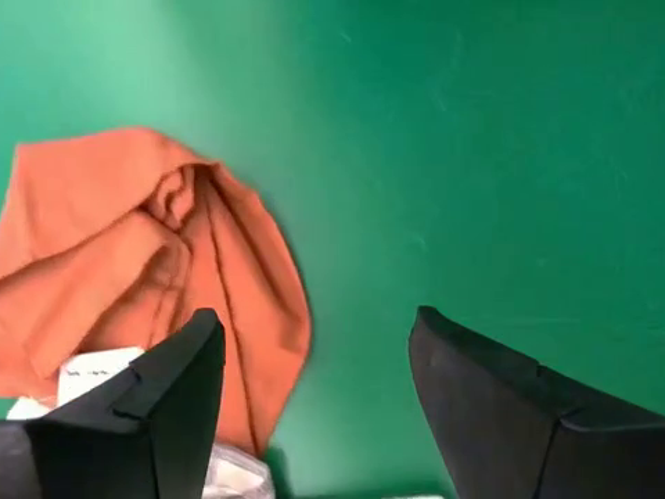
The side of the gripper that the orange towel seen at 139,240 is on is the left.
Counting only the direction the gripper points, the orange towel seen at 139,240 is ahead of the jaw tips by 12.9 centimeters.
